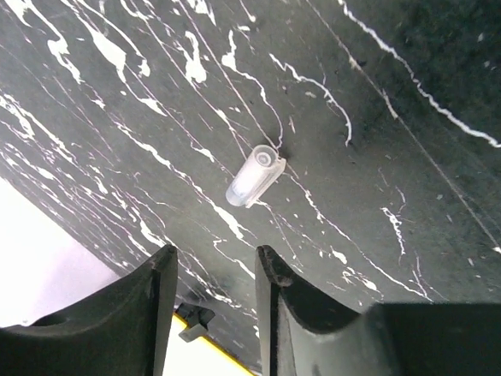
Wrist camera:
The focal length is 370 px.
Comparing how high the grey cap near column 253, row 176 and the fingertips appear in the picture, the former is higher.
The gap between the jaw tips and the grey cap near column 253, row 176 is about 1.4 inches.
